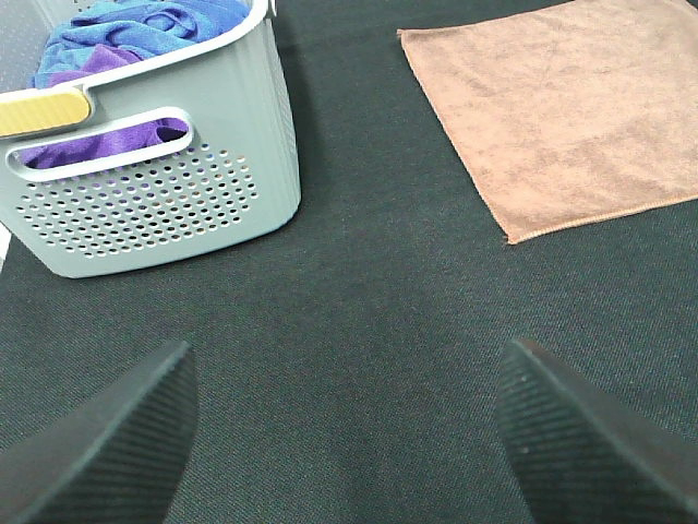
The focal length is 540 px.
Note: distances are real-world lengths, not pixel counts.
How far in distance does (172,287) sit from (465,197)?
260mm

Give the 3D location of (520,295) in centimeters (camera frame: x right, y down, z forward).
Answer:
(13.0, 4.3, 40.4)

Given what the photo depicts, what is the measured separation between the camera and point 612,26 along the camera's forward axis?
61.0cm

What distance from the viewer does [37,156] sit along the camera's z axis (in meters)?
0.401

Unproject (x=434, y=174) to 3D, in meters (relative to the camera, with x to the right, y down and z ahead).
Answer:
(0.080, -0.059, 0.494)

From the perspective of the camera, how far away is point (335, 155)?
0.525 meters

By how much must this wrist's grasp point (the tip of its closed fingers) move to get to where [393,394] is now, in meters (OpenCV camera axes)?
(0.031, 0.074, 0.244)

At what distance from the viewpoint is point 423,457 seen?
1.104 feet

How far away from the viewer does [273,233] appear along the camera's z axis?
46.9 cm

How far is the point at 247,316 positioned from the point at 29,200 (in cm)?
17.2

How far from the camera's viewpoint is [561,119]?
523 millimetres

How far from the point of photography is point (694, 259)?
0.408 meters

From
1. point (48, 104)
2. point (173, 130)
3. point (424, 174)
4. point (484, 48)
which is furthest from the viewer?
point (484, 48)

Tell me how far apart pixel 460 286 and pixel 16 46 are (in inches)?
18.48

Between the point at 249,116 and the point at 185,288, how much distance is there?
0.157 metres

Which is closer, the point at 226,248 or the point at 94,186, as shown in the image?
the point at 94,186

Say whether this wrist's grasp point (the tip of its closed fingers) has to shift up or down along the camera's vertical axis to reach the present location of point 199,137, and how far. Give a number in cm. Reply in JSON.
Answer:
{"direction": "up", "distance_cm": 10.0}

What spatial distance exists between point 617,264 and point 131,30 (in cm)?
48.5

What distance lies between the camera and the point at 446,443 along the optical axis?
0.341 metres

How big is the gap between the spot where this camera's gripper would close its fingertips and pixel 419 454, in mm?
245

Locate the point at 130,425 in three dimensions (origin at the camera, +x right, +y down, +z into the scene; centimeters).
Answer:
(-3.4, 3.0, 8.6)

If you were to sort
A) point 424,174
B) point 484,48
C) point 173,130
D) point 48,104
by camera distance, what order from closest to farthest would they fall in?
point 48,104 → point 173,130 → point 424,174 → point 484,48

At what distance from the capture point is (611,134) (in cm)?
50.2

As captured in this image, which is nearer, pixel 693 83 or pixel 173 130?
pixel 173 130

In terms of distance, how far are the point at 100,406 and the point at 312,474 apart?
27.7 centimetres

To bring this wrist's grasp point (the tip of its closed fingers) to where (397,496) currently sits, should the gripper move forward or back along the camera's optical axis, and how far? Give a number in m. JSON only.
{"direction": "forward", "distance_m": 0.204}

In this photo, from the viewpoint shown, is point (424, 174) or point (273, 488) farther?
point (424, 174)
